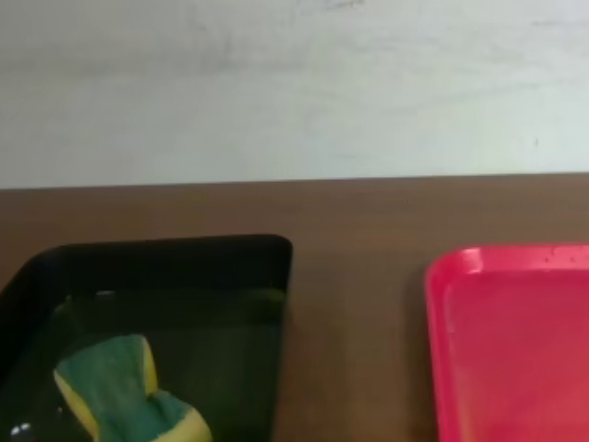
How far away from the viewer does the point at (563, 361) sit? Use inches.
13.6 in

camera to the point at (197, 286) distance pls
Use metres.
0.462 m

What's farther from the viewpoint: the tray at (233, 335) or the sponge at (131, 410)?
the tray

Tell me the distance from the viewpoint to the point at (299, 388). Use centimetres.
35.5 cm

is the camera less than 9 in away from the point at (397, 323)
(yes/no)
no

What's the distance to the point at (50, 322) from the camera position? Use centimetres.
44.1 cm

